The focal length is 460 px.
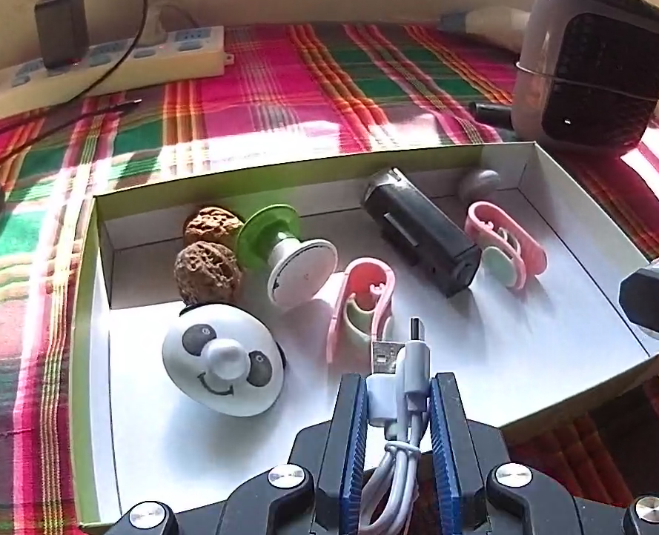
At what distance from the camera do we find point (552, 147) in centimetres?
29.6

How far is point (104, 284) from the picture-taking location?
0.187m

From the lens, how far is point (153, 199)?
0.202m

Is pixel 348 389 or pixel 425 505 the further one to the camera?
pixel 425 505

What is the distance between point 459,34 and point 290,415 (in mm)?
470

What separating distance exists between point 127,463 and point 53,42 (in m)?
0.362

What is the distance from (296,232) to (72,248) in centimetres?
12.4

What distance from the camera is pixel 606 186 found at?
28.1cm

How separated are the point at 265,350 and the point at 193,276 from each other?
40mm

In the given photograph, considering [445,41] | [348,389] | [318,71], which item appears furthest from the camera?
[445,41]

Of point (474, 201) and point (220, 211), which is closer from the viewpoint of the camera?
point (220, 211)

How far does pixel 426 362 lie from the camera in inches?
4.65

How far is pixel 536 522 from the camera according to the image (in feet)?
0.200

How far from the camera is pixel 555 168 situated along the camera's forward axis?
22.8 cm

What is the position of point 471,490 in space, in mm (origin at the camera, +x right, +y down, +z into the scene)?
(24, 40, 71)

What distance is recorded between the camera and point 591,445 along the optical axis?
0.503 feet

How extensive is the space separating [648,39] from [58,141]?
43.0 centimetres

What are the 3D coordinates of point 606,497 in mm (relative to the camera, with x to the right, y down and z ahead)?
(105, 91, 137)

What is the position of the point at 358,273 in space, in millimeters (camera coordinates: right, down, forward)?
(12, 3, 191)

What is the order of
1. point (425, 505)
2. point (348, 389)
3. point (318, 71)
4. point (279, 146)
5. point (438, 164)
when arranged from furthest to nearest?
point (318, 71), point (279, 146), point (438, 164), point (425, 505), point (348, 389)

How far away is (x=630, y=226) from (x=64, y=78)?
1.504 feet

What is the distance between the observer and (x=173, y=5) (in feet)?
1.354

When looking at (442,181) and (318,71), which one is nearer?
(442,181)
